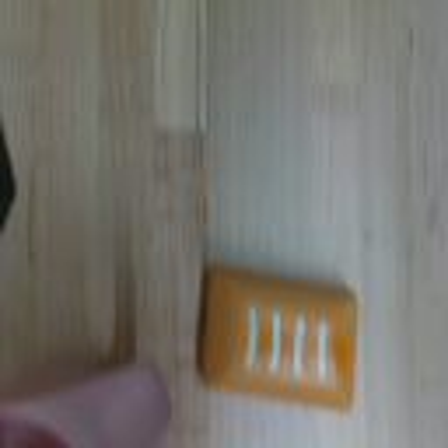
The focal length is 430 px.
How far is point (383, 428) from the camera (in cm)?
27.0
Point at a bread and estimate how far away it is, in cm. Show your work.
Position in the image: (281, 337)
Edges: (205, 324), (356, 351)
Size in pixels = sqrt((356 - 205)^2 + (351 - 324)^2) = 153 px
Actual size: about 9.0 cm
Distance = focal length * actual size / size in pixels = 430 * 9.0 / 153 = 25.3 cm
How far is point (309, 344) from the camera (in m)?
0.252
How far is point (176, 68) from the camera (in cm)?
27.4
